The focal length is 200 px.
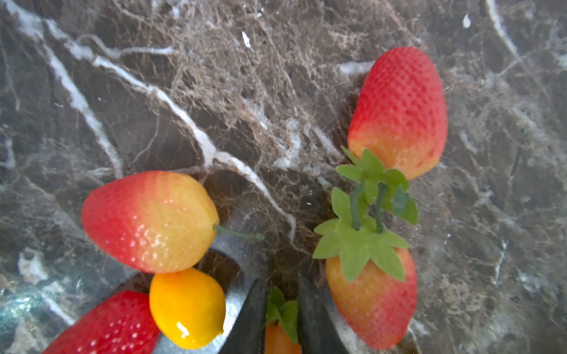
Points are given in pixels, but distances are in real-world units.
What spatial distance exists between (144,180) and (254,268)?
66mm

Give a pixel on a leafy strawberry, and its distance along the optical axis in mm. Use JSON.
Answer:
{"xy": [374, 293], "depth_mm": 79}

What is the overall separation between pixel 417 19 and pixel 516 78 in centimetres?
6.6

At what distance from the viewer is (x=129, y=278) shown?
0.102m

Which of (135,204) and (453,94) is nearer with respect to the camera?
(135,204)

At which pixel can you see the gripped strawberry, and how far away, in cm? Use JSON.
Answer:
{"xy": [278, 337], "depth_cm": 8.3}

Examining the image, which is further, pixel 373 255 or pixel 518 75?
pixel 518 75

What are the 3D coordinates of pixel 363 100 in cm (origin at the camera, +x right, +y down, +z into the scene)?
(3.6, -3.2, 9.0)

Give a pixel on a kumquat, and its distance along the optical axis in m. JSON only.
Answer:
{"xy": [187, 306], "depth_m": 0.085}

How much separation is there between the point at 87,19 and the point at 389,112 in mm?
147

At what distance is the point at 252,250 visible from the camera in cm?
10.6

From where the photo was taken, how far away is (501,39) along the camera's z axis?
0.365 feet

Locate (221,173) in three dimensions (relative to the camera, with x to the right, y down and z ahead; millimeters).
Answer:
(-32, -1, 103)

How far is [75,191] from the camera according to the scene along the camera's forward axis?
9.9 centimetres

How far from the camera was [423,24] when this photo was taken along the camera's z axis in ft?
0.354

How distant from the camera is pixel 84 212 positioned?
0.279 ft

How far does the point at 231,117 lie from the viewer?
103 mm

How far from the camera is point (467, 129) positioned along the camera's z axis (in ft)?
0.368

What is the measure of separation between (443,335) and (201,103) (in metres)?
0.183
